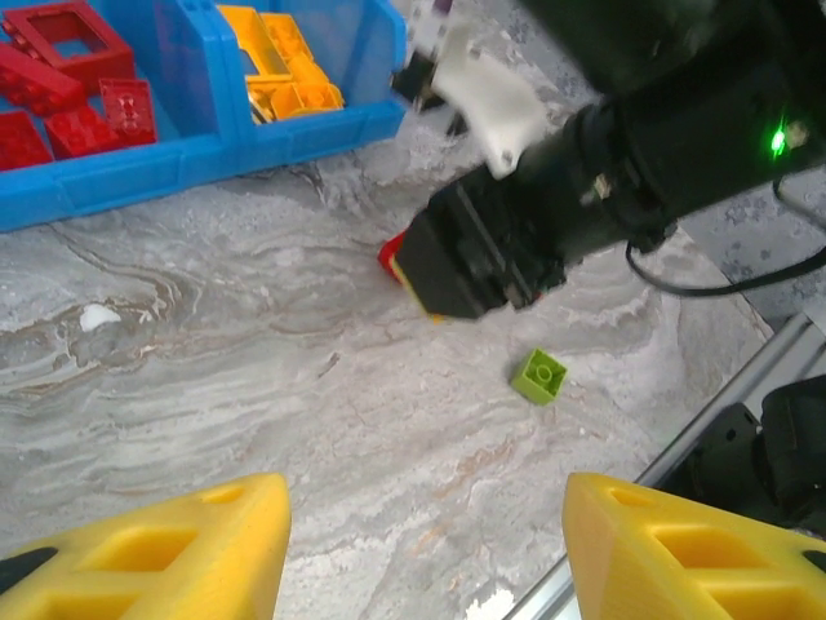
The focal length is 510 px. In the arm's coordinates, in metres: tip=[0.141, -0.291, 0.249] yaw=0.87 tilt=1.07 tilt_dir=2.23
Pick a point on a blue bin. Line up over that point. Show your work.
Blue bin: at (185, 45)
Where the gripper would land: (269, 593)
Gap right in the picture ≈ -0.118 m
Gap up in the picture ≈ 0.306 m
Picture right, in the arm's axes = (cos(yaw), sin(yaw)) = (cos(0.87), sin(0.87)) = (0.645, 0.764)
Picture up, in the arm's axes = (-sin(yaw), cos(yaw)) = (-0.764, 0.645)
Move = gap right × picture right + gap up × picture up = -0.118 × (0.645, 0.764) + 0.306 × (-0.764, 0.645) = (-0.310, 0.107) m
New position = tip + move = (0.141, -0.291) + (-0.310, 0.107) = (-0.169, -0.184) m
Length of the move = √((-0.310)² + 0.107²) = 0.328 m
Lined up before moving (within 0.02 m)? 0.328 ≥ 0.02, so no
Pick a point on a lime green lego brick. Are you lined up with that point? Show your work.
Lime green lego brick: at (537, 380)
Where the gripper would land: (269, 593)
Gap right in the picture ≈ 0.173 m
Gap up in the picture ≈ 0.149 m
Picture right, in the arm's axes = (cos(yaw), sin(yaw)) = (cos(0.87), sin(0.87)) = (0.645, 0.764)
Picture up, in the arm's axes = (-sin(yaw), cos(yaw)) = (-0.764, 0.645)
Move = gap right × picture right + gap up × picture up = 0.173 × (0.645, 0.764) + 0.149 × (-0.764, 0.645) = (-0.002, 0.228) m
New position = tip + move = (0.141, -0.291) + (-0.002, 0.228) = (0.139, -0.063) m
Length of the move = √((-0.002)² + 0.228²) = 0.228 m
Lined up (within 0.02 m)? 0.228 ≥ 0.02, so no
